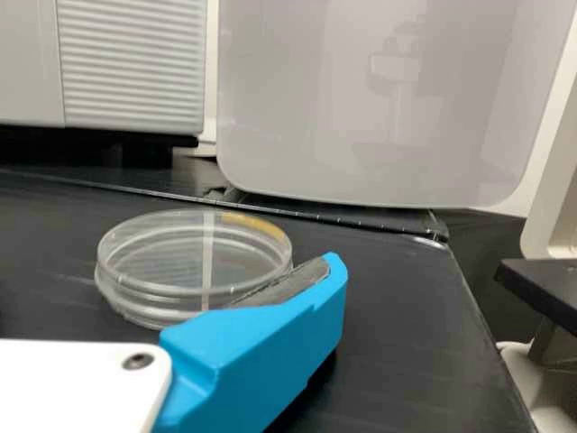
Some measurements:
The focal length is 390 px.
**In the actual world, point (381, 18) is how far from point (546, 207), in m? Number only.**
0.171

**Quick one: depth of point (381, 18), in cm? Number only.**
27.9

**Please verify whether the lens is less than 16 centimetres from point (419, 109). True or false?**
false

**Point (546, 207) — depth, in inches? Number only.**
10.4

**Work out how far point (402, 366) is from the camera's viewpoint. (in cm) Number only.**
15.6

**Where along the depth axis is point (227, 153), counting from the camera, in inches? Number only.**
12.5

